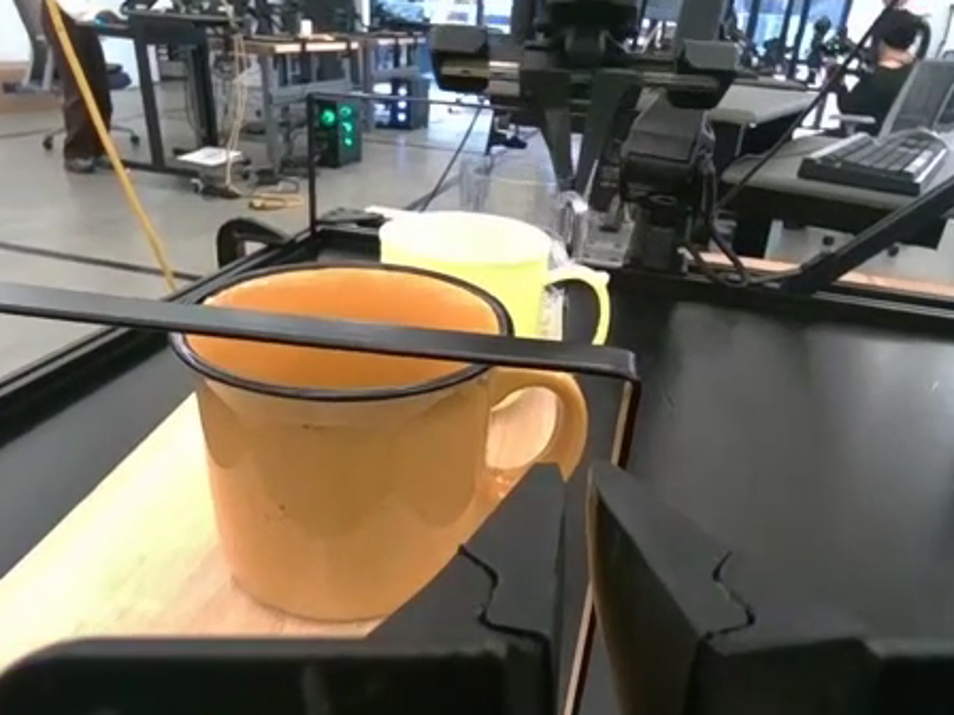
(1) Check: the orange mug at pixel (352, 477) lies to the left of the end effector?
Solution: yes
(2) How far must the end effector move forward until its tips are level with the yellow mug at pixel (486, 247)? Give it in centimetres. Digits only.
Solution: 24
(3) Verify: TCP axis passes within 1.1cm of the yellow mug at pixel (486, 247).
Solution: no
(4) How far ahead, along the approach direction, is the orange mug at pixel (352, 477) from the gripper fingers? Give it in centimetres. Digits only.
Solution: 9
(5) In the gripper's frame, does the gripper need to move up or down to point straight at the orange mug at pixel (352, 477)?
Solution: down
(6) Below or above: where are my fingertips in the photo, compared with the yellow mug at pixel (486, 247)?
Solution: below
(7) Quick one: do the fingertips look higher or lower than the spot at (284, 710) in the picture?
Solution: higher
